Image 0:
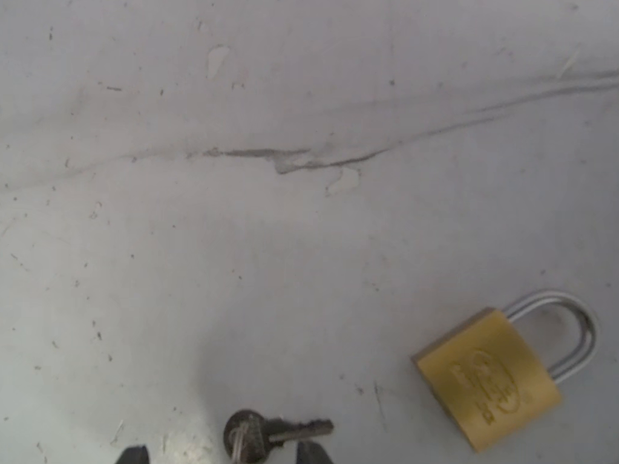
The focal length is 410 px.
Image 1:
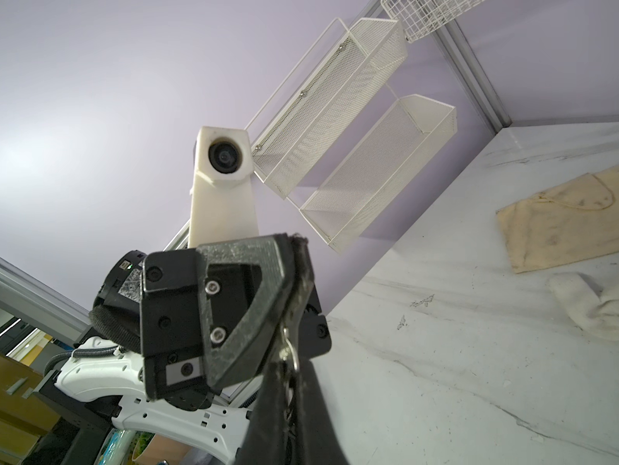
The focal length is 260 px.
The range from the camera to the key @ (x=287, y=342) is 9.6 cm.
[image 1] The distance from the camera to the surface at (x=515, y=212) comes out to 48.2 cm.
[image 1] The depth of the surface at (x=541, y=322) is 37.1 cm.
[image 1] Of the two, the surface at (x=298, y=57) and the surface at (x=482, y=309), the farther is the surface at (x=298, y=57).
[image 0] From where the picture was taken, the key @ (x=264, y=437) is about 12.1 cm away.
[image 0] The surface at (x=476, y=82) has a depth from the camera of 13.0 cm.
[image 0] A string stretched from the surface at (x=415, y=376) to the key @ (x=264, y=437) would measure 4.6 cm.
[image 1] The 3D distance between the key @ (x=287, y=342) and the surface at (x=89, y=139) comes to 63.5 cm.
